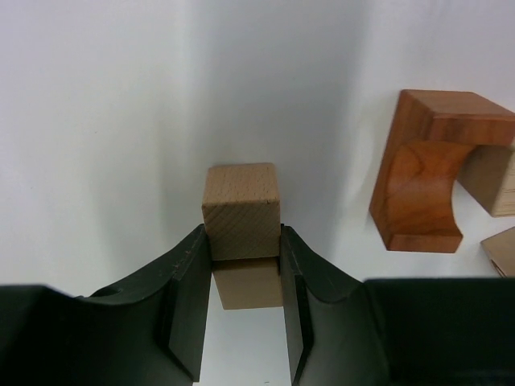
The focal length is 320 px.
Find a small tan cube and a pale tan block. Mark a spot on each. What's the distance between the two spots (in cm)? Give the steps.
Small tan cube: at (240, 203), depth ≈ 11.9 cm
Pale tan block: at (249, 281), depth ≈ 14.0 cm
Gap in the image plane ≈ 3.6 cm
Depth gap = 14.0 - 11.9 = 2.1 cm
Total distance = √(gap in the image plane² + depth gap²) = √(3.6² + 2.1²) = 4.2 cm
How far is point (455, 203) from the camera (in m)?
0.15
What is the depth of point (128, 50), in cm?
11.7
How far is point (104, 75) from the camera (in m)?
0.12
